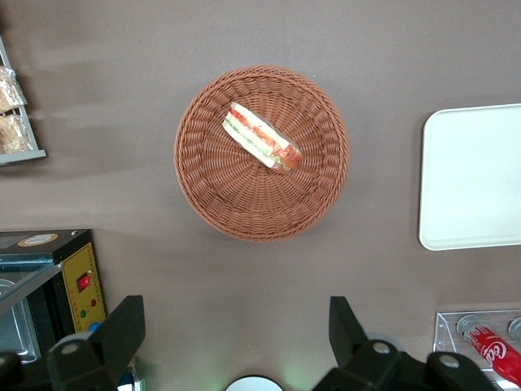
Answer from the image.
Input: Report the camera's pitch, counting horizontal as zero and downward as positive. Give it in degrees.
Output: 76°
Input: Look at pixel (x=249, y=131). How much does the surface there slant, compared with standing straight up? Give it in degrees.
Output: 41°
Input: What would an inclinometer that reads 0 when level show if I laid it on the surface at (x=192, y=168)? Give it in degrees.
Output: 57°
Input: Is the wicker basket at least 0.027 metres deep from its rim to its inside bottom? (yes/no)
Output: yes
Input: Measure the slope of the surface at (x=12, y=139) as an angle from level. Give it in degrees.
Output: 1°
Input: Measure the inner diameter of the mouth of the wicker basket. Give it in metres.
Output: 0.274 metres
